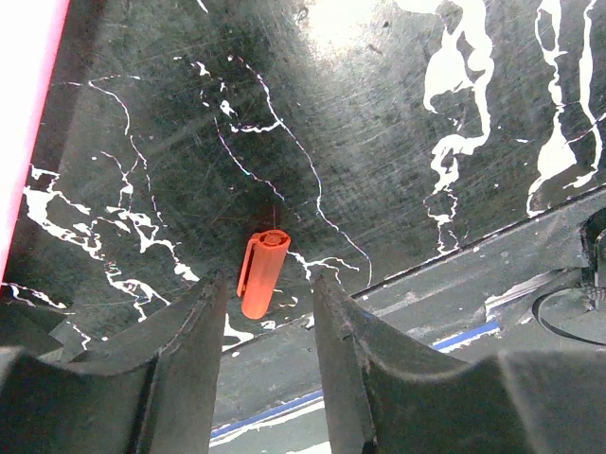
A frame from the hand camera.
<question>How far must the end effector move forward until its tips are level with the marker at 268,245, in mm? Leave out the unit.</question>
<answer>11</answer>
